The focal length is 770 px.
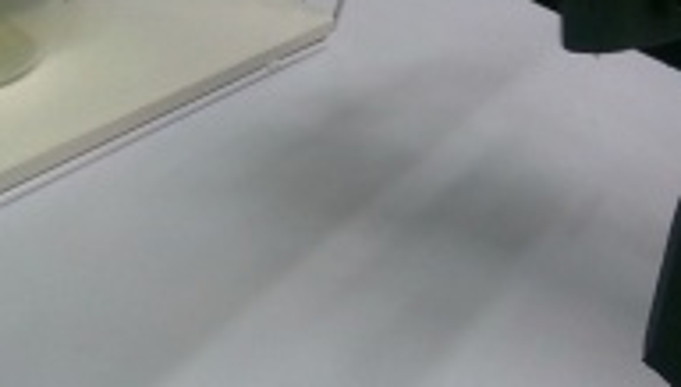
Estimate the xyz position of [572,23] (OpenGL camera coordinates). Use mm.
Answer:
(53, 40, -193)

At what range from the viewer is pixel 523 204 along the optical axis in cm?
35.1

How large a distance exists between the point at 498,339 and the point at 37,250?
159 millimetres

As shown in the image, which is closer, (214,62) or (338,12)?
(214,62)

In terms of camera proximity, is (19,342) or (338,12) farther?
(338,12)

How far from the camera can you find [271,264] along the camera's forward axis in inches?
10.52

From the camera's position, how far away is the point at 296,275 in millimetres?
267

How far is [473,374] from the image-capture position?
26.0 cm

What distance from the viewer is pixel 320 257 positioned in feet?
0.91

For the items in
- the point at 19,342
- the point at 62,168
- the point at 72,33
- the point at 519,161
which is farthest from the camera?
the point at 519,161

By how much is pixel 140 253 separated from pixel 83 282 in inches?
0.94

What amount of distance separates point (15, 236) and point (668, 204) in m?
0.30

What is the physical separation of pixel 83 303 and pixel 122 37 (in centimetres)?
14.3

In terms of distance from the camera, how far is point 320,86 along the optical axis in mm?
374

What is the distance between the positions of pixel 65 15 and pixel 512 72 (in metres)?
0.25

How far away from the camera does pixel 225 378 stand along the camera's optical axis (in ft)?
0.73

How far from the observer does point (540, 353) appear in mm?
279

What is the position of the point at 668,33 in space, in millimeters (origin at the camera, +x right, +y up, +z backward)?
(75, 37, -194)

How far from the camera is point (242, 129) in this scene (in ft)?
1.06

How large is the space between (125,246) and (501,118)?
0.22m

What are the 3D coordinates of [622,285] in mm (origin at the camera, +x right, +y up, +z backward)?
(108, -36, -326)

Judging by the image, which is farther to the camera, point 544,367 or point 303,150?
point 303,150

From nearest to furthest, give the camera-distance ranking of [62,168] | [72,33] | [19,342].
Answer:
1. [19,342]
2. [62,168]
3. [72,33]
